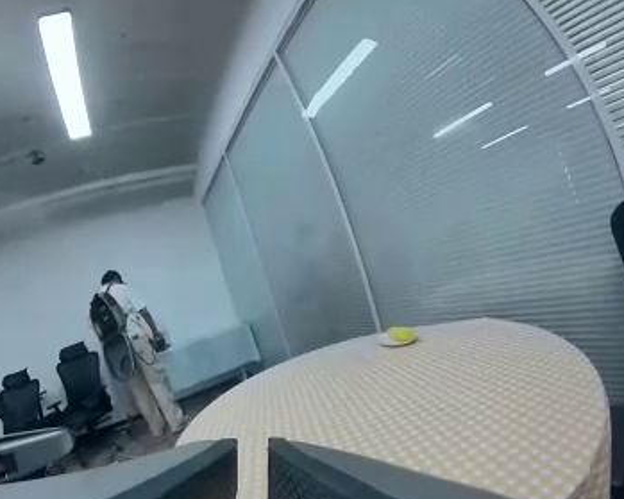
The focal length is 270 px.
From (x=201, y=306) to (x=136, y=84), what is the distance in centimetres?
261.2

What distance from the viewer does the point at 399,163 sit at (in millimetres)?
1137

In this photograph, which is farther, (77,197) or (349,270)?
(77,197)

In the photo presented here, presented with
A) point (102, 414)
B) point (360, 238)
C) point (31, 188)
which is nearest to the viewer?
point (360, 238)

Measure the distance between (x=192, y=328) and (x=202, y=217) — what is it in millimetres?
1416

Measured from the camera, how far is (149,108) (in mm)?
2754

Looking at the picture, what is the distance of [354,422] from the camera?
471 millimetres

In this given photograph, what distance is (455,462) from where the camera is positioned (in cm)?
29.3

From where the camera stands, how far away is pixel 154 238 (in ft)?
9.64

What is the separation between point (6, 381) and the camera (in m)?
1.30

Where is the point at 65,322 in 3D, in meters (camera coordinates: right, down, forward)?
(-2.713, 0.709, 2.140)

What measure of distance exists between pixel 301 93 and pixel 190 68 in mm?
1869

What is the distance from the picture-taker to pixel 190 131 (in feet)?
9.56

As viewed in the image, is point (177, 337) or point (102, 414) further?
point (177, 337)

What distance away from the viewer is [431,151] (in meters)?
1.02

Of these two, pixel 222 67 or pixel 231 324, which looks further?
pixel 231 324

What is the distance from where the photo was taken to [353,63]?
1.18m

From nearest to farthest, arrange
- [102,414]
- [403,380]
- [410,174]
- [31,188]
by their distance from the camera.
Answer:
[403,380], [410,174], [102,414], [31,188]

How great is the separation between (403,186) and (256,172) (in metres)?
1.23

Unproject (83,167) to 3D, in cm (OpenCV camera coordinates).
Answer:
(-266.3, -114.8, 256.5)

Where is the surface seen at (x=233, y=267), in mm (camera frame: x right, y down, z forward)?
(-835, 177, 2815)

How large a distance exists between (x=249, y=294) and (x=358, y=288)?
1480 mm

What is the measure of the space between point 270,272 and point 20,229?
3127mm
